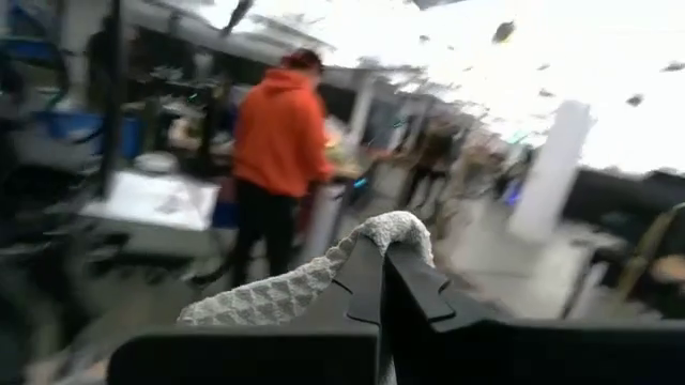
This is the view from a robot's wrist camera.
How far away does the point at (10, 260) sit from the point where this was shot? Approximately 23.8 cm
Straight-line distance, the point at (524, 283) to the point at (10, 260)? Approximately 437.7 cm
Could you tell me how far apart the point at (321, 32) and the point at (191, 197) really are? Approximately 392.8 cm
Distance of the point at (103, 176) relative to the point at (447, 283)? Approximately 99.3 cm
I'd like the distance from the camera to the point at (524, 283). Approximately 387.9 cm
